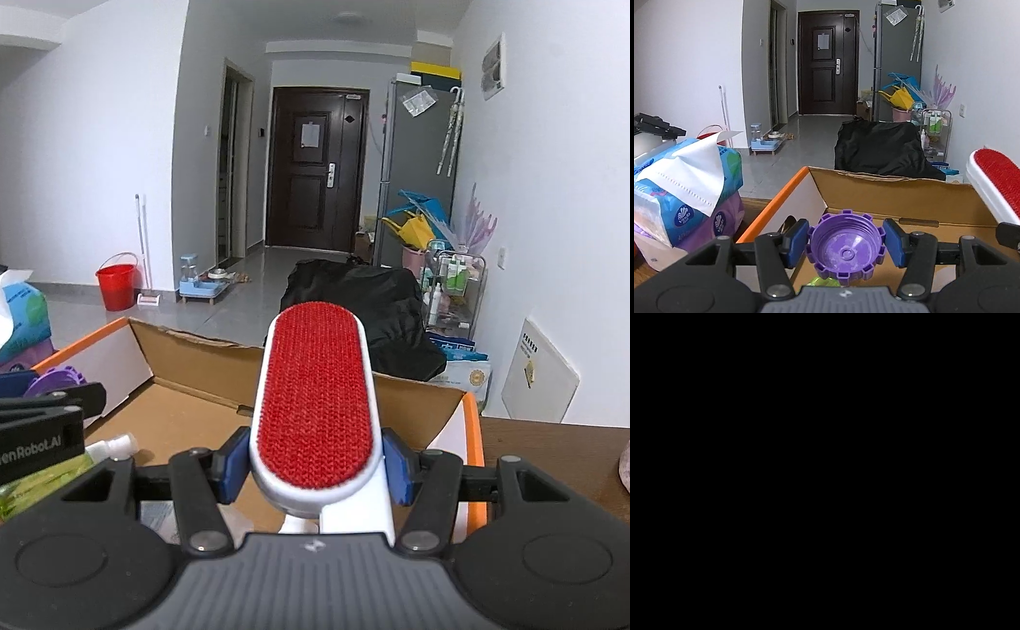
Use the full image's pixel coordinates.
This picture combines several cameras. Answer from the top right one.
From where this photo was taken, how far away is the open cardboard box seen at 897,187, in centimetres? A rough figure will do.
Roughly 29 centimetres.

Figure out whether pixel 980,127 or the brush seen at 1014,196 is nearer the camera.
The brush seen at 1014,196.

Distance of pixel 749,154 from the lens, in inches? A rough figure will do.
Roughly 103 inches.

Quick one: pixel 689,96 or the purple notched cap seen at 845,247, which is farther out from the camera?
Pixel 689,96.

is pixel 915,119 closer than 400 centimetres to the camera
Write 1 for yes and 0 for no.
1

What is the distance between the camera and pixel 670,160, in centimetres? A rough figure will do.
Roughly 20 centimetres.

